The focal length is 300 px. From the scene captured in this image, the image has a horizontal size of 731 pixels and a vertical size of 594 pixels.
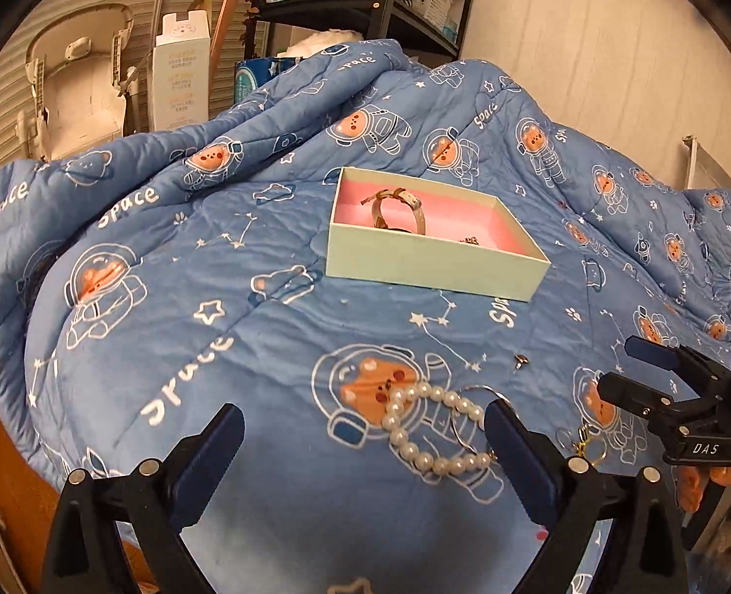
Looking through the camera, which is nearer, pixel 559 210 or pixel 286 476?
pixel 286 476

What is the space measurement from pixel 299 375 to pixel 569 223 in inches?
21.76

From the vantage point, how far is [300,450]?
0.132 meters

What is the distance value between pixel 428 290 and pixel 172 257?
0.225m

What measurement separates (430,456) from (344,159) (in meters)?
0.377

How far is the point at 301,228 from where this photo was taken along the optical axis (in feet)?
0.986

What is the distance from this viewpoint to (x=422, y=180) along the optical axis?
339 millimetres

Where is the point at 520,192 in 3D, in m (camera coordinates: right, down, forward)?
(0.273, -0.190, 0.463)

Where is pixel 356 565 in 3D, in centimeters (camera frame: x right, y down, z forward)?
(-0.4, 11.7, 9.2)

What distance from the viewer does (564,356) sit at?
226 millimetres

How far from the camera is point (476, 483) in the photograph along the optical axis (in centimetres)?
13.1

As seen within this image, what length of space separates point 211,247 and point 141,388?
146 millimetres

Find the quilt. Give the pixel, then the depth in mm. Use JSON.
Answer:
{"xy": [267, 291], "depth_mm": 218}

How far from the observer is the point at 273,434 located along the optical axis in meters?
0.136

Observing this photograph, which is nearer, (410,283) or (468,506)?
(468,506)

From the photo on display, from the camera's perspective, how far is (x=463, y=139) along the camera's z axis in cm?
41.7

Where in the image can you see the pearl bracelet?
(434, 431)

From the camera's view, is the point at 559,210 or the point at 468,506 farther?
the point at 559,210

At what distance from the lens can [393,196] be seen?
0.893 ft
